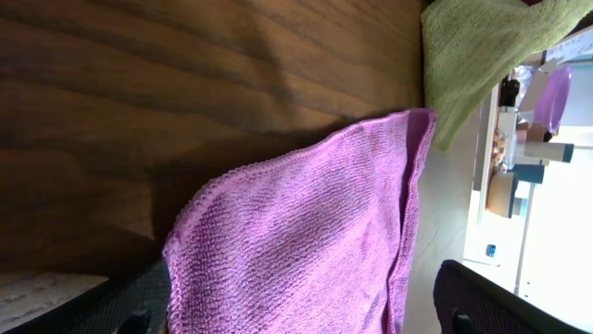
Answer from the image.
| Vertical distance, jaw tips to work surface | 3.7 centimeters |
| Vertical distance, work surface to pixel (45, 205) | 0.0 centimeters |
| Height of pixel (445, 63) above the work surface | 2.6 centimeters |
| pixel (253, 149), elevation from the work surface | 0.0 centimeters |
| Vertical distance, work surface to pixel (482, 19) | 5.5 centimeters |
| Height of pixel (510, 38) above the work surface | 7.5 centimeters |
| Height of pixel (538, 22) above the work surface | 9.2 centimeters |
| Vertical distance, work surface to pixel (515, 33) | 7.8 centimeters |
